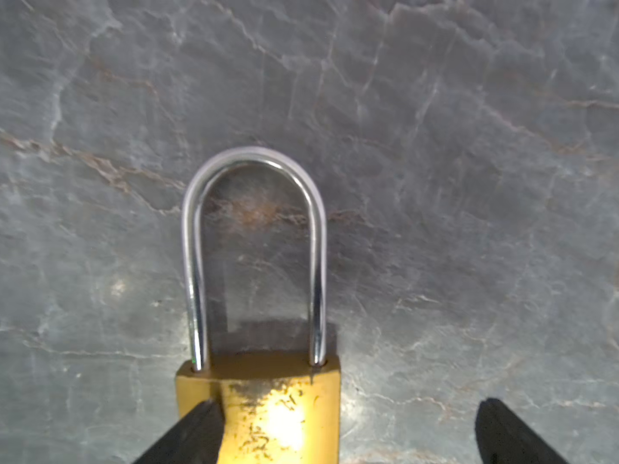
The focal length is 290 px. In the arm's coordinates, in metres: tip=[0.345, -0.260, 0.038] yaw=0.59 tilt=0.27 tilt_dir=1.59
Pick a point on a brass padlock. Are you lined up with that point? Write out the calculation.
Brass padlock: at (278, 428)
Where the gripper would land: (336, 396)
Offset right in the picture: about -0.021 m
Offset up in the picture: about -0.008 m
Picture right, in the arm's axes = (cos(yaw), sin(yaw)) = (cos(0.59), sin(0.59)) = (0.831, 0.556)
Picture up, in the arm's axes = (-sin(yaw), cos(yaw)) = (-0.556, 0.831)
Move = offset right * picture right + offset up * picture up = -0.021 * (0.831, 0.556) + (-0.008) * (-0.556, 0.831) = (-0.013, -0.018) m
Target = tip + move = (0.345, -0.260) + (-0.013, -0.018) = (0.332, -0.278) m
Length of the move = sqrt((-0.013)^2 + (-0.018)^2) = 0.022 m
Lined up (within 0.02 m)? 0.022 >= 0.02, so no
